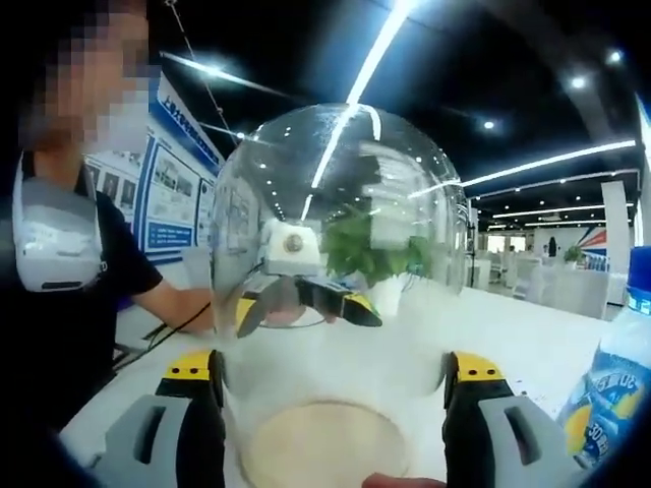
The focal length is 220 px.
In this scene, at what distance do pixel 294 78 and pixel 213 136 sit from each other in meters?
1.680

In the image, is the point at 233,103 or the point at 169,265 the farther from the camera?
the point at 233,103

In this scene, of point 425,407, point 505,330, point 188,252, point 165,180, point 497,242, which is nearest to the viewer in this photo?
point 425,407

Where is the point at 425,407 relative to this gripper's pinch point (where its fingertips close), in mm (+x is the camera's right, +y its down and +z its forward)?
(108, 149, 78)

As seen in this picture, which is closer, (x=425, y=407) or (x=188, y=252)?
(x=425, y=407)

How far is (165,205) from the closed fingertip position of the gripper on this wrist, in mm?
2468

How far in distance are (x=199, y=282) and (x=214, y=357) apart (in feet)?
3.806

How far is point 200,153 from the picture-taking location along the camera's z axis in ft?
8.014

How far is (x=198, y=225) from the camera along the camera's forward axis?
8.792ft

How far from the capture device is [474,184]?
3.817 meters

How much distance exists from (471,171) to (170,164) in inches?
189.76

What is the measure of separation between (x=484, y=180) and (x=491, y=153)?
3.349 feet

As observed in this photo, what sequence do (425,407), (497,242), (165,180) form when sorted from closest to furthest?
(425,407)
(165,180)
(497,242)

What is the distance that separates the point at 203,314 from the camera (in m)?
0.371

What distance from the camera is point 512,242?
13.084ft

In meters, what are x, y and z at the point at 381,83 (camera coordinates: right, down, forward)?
(0.577, -2.008, 1.984)

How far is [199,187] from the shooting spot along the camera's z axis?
2593 millimetres

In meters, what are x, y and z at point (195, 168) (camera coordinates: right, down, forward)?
(-1.910, -1.131, 2.375)

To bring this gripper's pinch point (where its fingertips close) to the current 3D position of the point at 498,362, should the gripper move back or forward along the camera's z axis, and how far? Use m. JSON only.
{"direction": "forward", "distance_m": 0.148}

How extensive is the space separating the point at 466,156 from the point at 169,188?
4399 millimetres

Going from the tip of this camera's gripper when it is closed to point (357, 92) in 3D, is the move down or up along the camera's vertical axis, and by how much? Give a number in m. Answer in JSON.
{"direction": "up", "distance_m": 1.764}

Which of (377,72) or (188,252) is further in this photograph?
(377,72)

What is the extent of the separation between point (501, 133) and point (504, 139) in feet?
0.529

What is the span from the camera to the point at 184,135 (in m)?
1.869

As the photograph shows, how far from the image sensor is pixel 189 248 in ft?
3.429

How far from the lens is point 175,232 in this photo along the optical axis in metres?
2.006

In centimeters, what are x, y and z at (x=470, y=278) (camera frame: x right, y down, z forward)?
(253.3, 52.2, 341.1)
